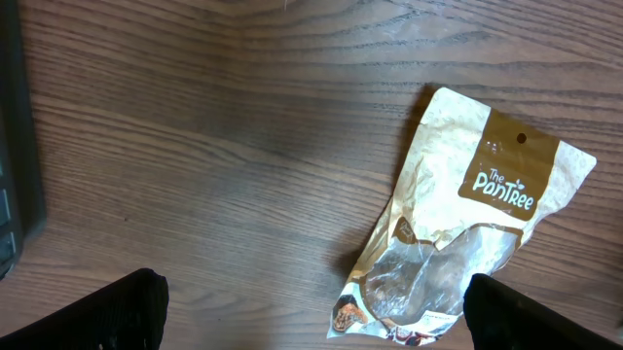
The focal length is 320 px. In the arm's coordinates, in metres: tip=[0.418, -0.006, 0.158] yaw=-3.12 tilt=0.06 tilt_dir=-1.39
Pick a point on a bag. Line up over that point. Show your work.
Bag: pixel (467, 233)
Going straight down, the gripper lands at: (314, 137)
Offset right in the picture: about 0.123 m
Offset up in the picture: about -0.070 m
Picture right, in the arm's axes = (cos(yaw), sin(yaw)) = (cos(-3.12), sin(-3.12)) = (-1.000, -0.022)
Picture up, in the arm's axes = (-sin(yaw), cos(yaw)) = (0.022, -1.000)
Move = offset right * picture right + offset up * picture up = 0.123 * (-1.000, -0.022) + (-0.070) * (0.022, -1.000) = (-0.125, 0.067) m
Target = tip + move = (0.418, -0.006) + (-0.125, 0.067) = (0.293, 0.061) m
Length of the move = sqrt((-0.125)^2 + 0.067^2) = 0.142 m
Lined up to begin with (within 0.02 m)? 0.142 >= 0.02, so no
